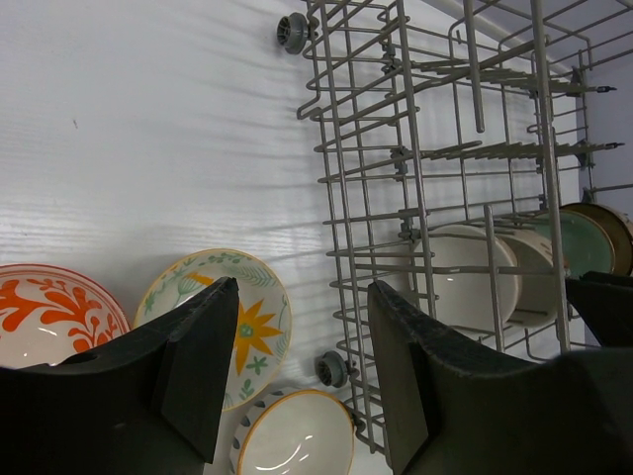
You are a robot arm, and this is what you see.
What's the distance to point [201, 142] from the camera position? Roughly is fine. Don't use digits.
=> thirty-four centimetres
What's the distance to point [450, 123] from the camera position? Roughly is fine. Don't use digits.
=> fifty-three centimetres
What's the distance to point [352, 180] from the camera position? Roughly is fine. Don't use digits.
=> forty-three centimetres
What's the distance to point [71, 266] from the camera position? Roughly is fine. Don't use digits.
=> twenty-eight centimetres
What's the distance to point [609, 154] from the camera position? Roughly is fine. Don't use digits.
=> seventy-five centimetres
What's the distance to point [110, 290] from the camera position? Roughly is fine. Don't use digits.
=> twenty-nine centimetres
